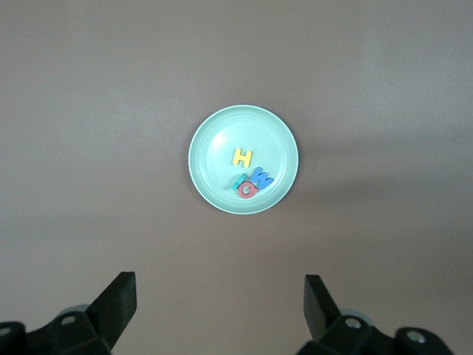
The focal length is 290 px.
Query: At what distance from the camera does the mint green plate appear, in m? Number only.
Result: 0.531
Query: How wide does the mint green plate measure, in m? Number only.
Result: 0.199
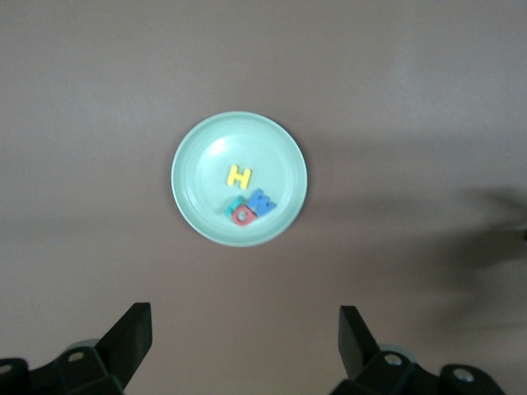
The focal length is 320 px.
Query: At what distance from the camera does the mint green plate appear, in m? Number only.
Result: 0.479
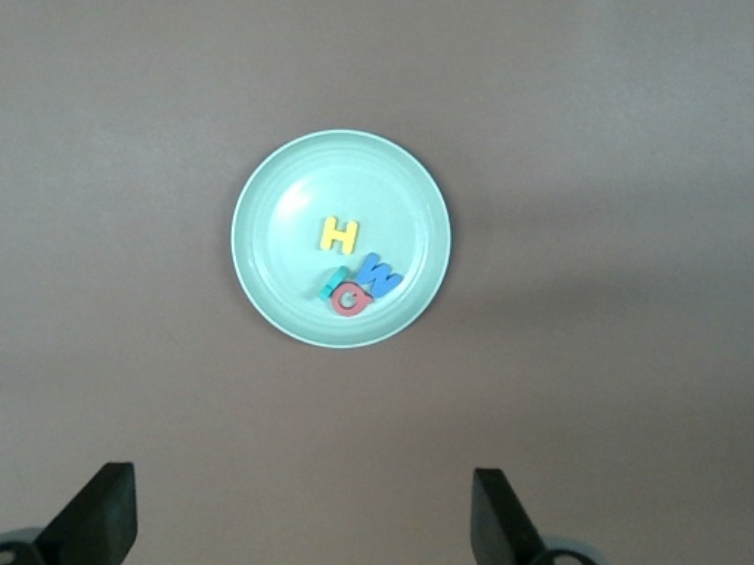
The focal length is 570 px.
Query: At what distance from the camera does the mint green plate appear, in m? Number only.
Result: 0.531
